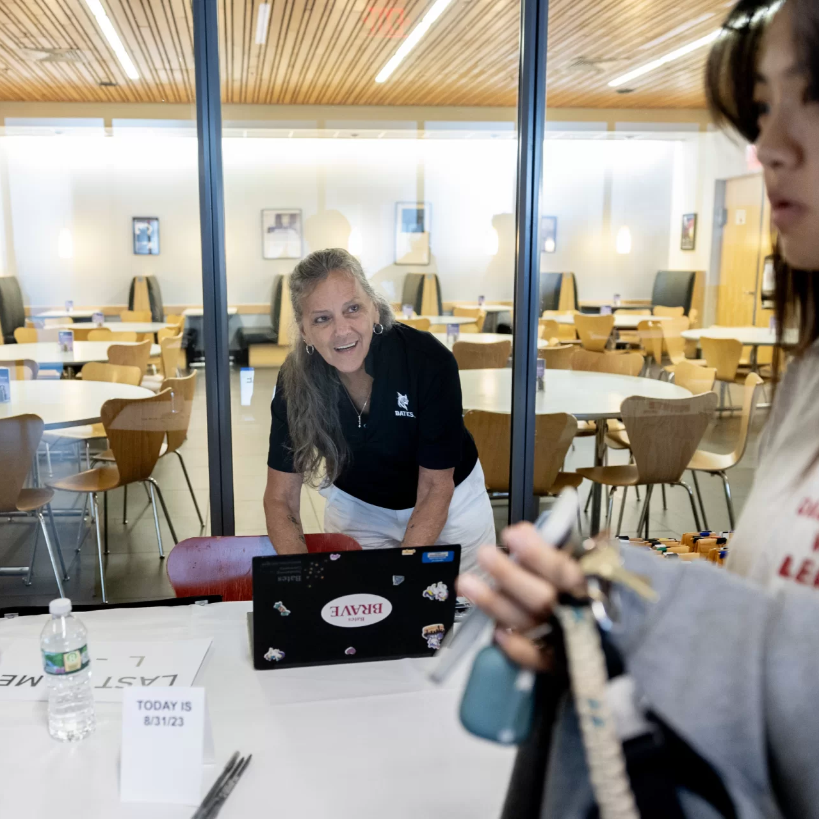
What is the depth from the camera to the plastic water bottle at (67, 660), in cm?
140.3
